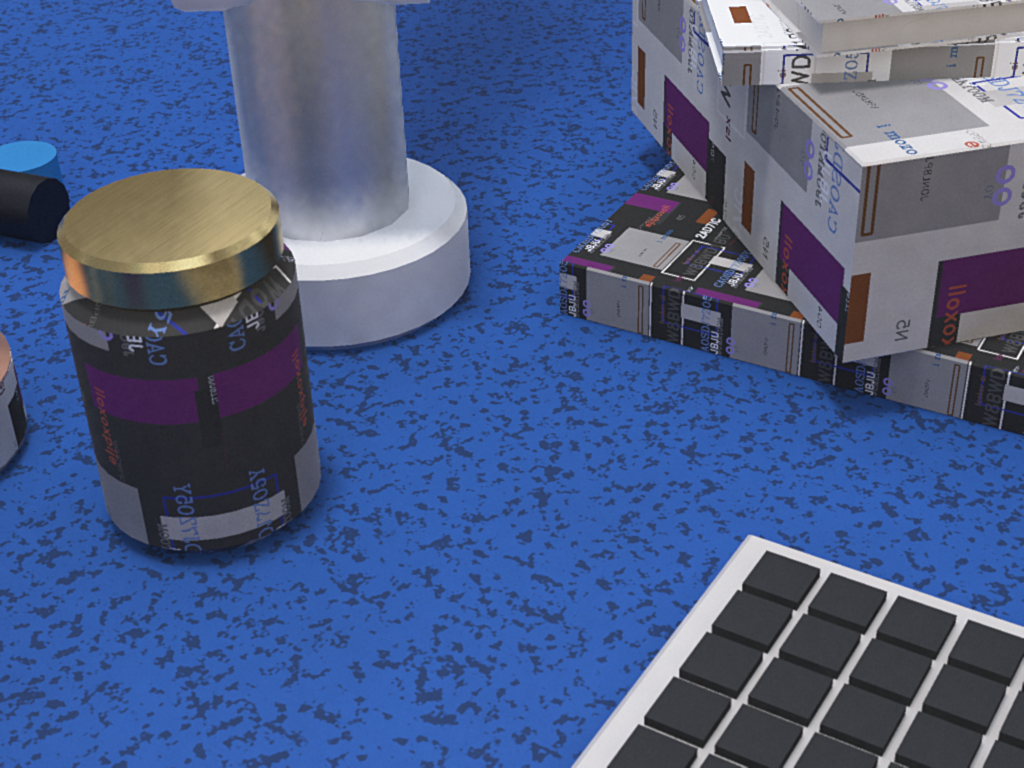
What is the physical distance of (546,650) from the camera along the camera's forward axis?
426mm

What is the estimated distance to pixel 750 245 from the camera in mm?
561

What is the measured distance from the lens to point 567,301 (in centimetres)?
57.0

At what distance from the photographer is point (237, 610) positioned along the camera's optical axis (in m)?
0.444

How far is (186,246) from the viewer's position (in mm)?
417

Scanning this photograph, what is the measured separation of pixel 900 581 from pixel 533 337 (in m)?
0.172

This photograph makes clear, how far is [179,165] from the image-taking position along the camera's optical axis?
69.3cm

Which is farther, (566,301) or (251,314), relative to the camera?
(566,301)

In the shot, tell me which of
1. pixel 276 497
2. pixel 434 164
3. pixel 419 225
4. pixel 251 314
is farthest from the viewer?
pixel 434 164

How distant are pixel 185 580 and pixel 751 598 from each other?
6.47 inches

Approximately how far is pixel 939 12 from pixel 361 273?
210mm

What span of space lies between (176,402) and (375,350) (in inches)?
5.43

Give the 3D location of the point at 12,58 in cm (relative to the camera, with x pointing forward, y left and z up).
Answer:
(80.8, 25.9, 16.9)

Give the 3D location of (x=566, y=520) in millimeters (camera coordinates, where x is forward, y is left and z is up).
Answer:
(473, -17, -42)

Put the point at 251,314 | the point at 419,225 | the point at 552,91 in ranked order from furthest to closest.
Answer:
the point at 552,91 → the point at 419,225 → the point at 251,314

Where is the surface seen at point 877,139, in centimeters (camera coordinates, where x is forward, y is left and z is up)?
(47.5, -11.2, 7.5)

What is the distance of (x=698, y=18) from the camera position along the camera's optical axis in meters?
0.573

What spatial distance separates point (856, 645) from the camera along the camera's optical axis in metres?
0.402

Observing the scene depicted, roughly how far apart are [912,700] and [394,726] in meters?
0.132

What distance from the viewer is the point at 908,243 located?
1.577 ft

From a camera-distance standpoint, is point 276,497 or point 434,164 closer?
point 276,497

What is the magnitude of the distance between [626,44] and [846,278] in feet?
1.134
